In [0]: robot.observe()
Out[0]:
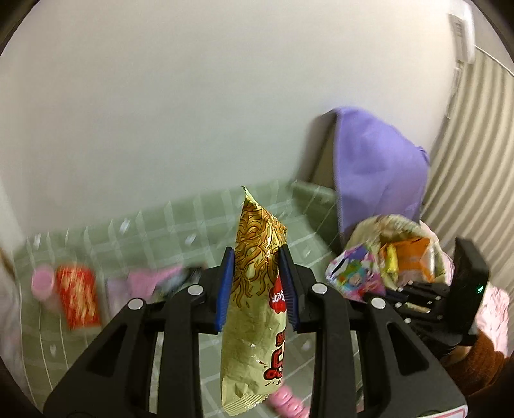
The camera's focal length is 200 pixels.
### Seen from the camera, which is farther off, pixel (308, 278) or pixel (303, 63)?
Pixel (303, 63).

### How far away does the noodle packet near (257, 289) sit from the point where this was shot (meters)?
Roughly 0.096m.

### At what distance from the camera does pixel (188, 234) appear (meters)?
Roughly 0.295m.

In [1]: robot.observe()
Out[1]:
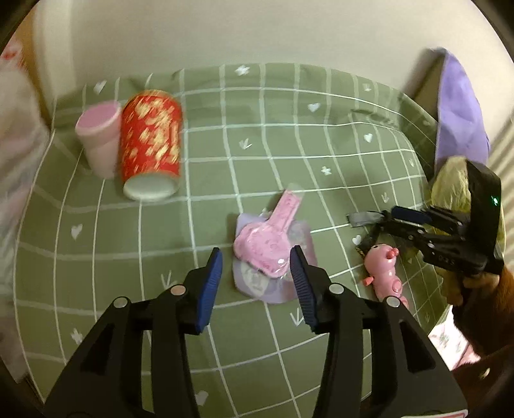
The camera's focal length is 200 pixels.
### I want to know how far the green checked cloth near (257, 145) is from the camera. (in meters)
Roughly 0.224m.

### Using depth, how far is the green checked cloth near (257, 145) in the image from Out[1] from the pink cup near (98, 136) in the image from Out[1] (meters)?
Roughly 0.172m.

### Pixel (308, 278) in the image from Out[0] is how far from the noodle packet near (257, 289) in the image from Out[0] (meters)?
Roughly 0.031m.

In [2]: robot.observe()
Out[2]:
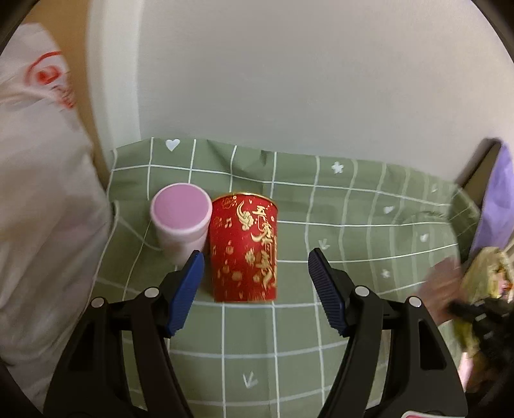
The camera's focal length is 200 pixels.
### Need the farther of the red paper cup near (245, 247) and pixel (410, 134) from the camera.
Pixel (410, 134).

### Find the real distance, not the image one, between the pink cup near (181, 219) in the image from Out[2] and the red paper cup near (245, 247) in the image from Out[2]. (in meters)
Roughly 0.052m.

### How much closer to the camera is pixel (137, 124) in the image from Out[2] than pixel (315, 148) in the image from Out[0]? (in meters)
0.212m.

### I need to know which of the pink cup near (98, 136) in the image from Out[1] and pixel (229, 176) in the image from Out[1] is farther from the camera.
Pixel (229, 176) in the image from Out[1].

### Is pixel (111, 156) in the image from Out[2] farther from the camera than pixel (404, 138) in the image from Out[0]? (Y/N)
N.

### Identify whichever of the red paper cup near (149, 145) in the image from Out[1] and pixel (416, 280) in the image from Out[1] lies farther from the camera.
Pixel (416, 280) in the image from Out[1].

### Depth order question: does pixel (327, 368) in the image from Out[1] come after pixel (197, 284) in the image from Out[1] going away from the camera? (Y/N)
N.

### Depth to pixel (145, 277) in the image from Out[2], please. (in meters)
Roughly 0.160m.

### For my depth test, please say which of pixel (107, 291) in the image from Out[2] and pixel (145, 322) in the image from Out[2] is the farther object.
Pixel (107, 291) in the image from Out[2].

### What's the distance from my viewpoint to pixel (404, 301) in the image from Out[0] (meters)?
Roughly 0.150m.

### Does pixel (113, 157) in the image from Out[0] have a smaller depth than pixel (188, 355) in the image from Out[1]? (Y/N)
N.

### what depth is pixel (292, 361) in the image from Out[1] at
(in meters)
Roughly 0.116m.

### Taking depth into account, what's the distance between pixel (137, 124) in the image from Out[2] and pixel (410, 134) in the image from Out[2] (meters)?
Roughly 0.336m.

